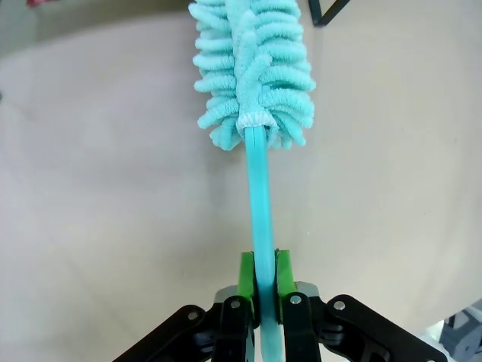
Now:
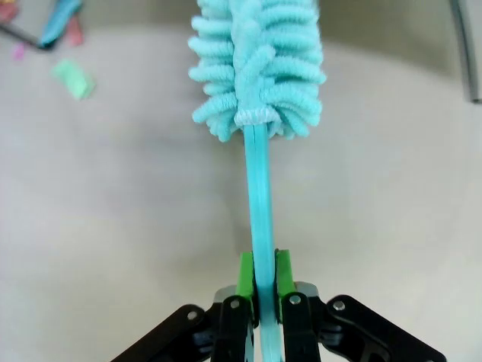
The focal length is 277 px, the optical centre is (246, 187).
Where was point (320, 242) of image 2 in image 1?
[155, 174]
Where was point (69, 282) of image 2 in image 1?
out of view
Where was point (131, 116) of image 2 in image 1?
[20, 105]
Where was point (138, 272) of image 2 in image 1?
[32, 219]
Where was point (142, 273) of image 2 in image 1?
[35, 220]
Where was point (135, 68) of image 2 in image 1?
[21, 73]
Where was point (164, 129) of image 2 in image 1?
[38, 109]
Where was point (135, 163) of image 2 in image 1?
[24, 136]
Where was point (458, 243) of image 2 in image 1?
[330, 166]
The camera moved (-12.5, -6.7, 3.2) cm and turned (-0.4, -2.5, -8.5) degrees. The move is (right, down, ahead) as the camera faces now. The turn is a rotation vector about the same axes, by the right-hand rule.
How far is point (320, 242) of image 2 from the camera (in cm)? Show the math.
In image 1: (155, 174)
Lens distortion: small
With the camera's turn undone = (155, 174) rotated by (0.4, 2.5, 8.5) degrees = (171, 160)
Shift in x = 171 - 320 = -149 px
Pixels from centre = 171 - 246 = -75 px
Depth = (focal length · move right - pixels from centre · move ahead) / shift = (277 · (-12.5) - (-75) · 3.2) / (-149) = (-3462.5 - (-240)) / (-149) = -3222.5 / (-149) = 21.6 cm
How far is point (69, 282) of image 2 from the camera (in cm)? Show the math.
In image 1: out of view, so can't triangulate
Depth by eye ≈ 19.3 cm
